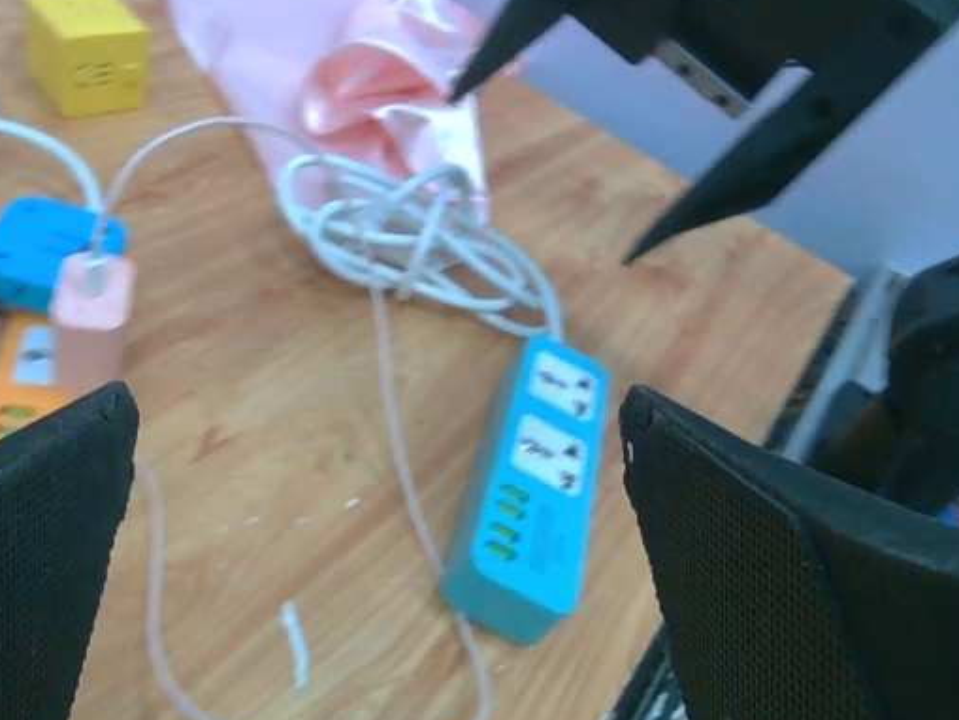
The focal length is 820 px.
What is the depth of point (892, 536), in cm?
7.8
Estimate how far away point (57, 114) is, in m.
0.53
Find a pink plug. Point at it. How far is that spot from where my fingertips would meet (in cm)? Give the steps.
Where the fingertips would meet: at (374, 398), depth ≈ 14.9 cm
Pink plug: at (89, 311), depth ≈ 31.2 cm
Forward = object depth − fingertip depth = 31.2 − 14.9 = 16.3 cm
Right of the fingertips ≈ -11.0 cm
Down from the fingertips ≈ -1.3 cm
Straight-line distance = √(forward² + right² + down²) = √(16.3² + (-11.0)² + (-1.3)²) = 19.7 cm
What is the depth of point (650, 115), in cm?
75.1
